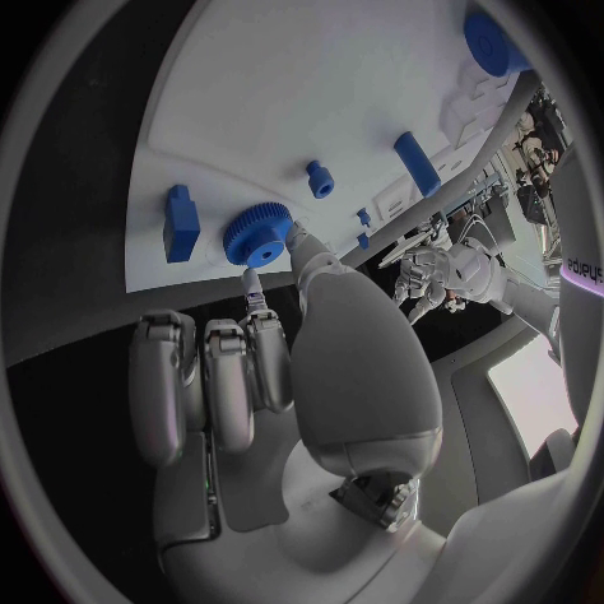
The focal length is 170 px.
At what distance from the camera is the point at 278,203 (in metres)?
0.118

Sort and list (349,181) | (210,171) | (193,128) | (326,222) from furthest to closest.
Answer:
(326,222) > (349,181) > (210,171) > (193,128)

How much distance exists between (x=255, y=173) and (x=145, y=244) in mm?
77

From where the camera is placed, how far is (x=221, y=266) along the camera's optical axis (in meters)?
0.156

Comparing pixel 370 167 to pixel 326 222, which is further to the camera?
pixel 326 222

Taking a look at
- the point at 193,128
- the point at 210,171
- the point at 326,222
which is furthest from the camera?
the point at 326,222

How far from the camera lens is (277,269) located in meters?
0.244

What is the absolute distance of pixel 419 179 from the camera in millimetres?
86

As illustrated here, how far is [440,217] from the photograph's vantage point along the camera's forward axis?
3.444 feet

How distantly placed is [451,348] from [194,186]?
391.9 cm

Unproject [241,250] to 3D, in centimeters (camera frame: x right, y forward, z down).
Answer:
(-4.5, 12.3, -3.1)

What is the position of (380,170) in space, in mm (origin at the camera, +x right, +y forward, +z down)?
(74, 135, -99)

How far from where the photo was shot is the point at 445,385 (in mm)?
2028

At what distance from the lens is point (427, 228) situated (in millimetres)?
1354

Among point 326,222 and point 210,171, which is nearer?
point 210,171

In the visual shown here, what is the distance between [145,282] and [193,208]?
0.093 m

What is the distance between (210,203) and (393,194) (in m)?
0.201

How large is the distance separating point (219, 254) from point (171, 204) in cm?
8.0

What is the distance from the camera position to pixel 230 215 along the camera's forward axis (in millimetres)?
104

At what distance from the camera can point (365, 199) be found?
0.592 ft

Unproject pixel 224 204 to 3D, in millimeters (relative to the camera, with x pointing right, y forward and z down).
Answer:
(-47, 93, -48)

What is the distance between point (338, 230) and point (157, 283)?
0.717ft

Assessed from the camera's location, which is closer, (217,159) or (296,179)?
(217,159)
